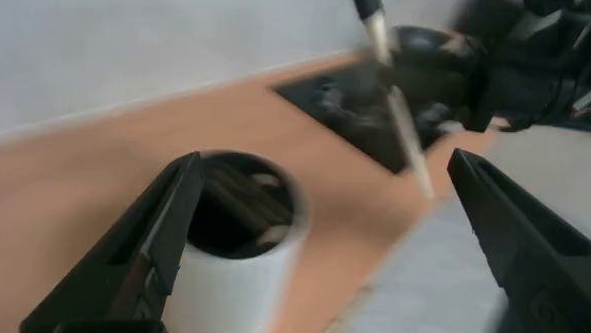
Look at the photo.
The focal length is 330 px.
Checking: how far is the surface at (142,165) from my camera right now? Answer in centimeters. Roughly is fine.
60
Which is farther away in this picture, the surface at (1,187) or the surface at (162,83)?
surface at (162,83)
Taking depth into account, what's the distance between the surface at (267,147) and the surface at (339,165)? Answer in centimeters. Roughly is fine.
17
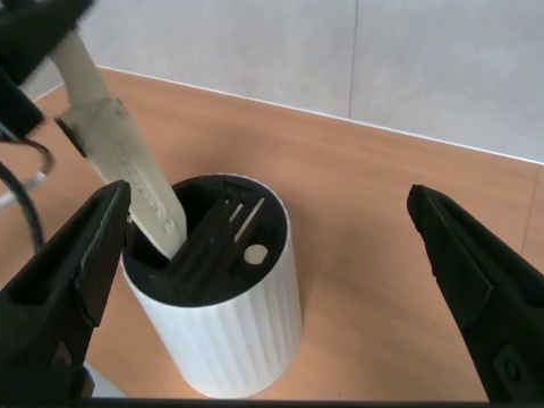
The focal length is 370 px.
Checking: how far is the surface at (232,154) from my camera right now? Answer in centimeters. Roughly is fine.
73
Which is farther away in this picture, the surface at (467,255) or the surface at (297,362)?
surface at (297,362)
Taking depth into account, what's the distance between the surface at (44,173) and the surface at (197,379)? Answer in centimeters. Roughly is fine.
61
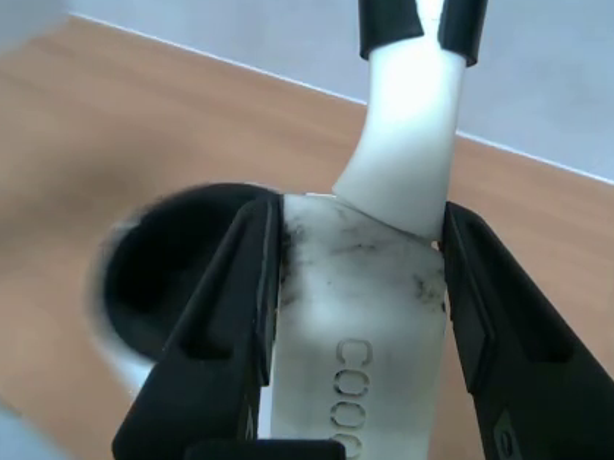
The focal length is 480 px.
Checking: how far is the surface at (363,292) from my camera right now? Answer in centimeters. Roughly is fine.
12
Which is farther away in this picture, the surface at (101,13) or the surface at (484,184)?
surface at (101,13)
Taking depth into account, what's the distance between the surface at (484,184) and the surface at (268,44)? Answer in centimeters. Roughly is fine.
43
